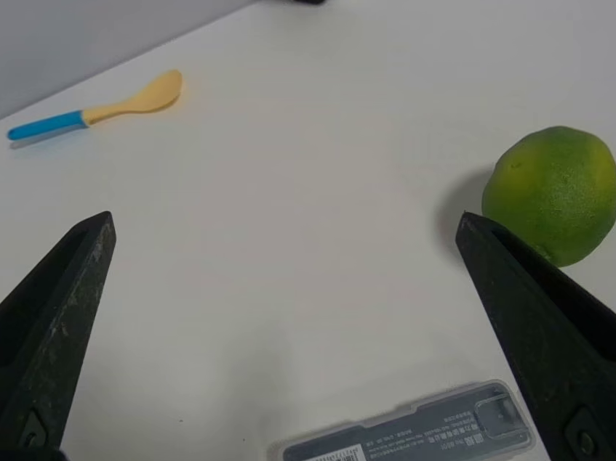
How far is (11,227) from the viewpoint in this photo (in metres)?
0.375

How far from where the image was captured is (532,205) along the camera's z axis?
0.253 m

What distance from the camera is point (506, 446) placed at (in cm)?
23.8

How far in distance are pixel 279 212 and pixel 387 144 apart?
0.093 meters

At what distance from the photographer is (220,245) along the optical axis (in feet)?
1.096

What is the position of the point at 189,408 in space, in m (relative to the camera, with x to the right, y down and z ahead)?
(-0.073, 0.110, 0.282)

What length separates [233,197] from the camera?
1.159 ft

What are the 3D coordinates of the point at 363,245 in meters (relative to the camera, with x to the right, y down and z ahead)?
(0.035, 0.010, 0.318)

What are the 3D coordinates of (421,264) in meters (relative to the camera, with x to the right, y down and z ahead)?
(0.069, 0.021, 0.305)

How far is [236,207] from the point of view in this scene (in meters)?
0.348

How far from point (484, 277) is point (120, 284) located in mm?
283

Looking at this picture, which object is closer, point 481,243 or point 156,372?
point 481,243

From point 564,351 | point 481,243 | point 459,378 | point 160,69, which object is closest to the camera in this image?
point 564,351

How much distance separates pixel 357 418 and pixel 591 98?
0.265m

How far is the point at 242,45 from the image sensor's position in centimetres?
43.5

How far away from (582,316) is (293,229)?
24.8 cm

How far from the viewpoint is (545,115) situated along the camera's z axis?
344 millimetres

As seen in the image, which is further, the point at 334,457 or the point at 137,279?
the point at 137,279

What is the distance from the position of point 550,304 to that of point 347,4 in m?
0.406

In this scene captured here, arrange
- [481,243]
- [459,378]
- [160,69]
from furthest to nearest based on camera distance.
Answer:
[160,69] → [459,378] → [481,243]

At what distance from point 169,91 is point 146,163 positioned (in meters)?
0.078

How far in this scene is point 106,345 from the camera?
310 mm

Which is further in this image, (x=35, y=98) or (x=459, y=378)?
(x=35, y=98)
